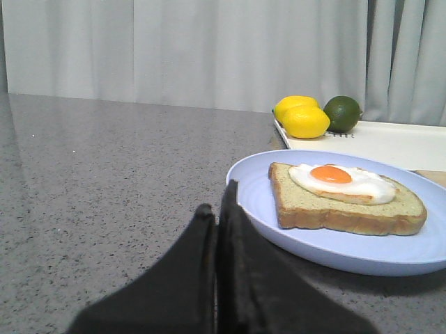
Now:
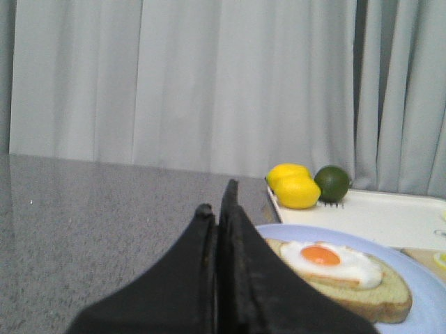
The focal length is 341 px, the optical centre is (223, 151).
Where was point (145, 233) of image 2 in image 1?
[151, 161]
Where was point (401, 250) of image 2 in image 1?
[414, 172]
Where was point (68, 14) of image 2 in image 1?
out of view
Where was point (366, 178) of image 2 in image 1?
[377, 110]
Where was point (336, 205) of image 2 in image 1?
[345, 135]
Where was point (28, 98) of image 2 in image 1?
[21, 32]
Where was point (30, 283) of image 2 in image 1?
[36, 205]
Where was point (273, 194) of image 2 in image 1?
[281, 126]
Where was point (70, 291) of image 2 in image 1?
[76, 212]
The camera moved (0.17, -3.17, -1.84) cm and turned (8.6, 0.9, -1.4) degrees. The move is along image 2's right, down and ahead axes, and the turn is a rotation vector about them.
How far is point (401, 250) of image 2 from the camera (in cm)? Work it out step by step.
Match in image 1: (414, 172)
Lens distortion: small
With the camera's turn undone = (414, 172) rotated by (-8.6, -0.9, 1.4) degrees = (410, 229)
Parallax in y = 229 - 250 = -21 px
Pixels from centre = 229 - 151 = 78 px
Depth = (focal length · move down - pixels from centre · move ahead) / parallax = (341 · (-3.17) - 78 · (-1.84)) / (-21) = (-1080.97 - (-143.52)) / (-21) = -937.45 / (-21) = 44.6 cm
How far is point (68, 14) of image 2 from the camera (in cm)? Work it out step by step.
Match in image 1: out of view, so can't triangulate
Depth ≈ 74.6 cm
